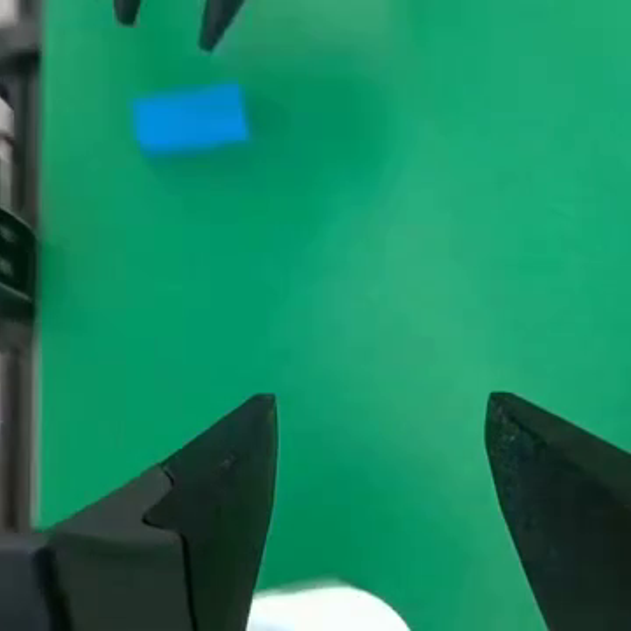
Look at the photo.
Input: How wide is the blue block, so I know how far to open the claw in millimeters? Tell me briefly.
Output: About 34 millimetres, judging by the image.
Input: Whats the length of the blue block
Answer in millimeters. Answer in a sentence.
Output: It's about 59 millimetres long.
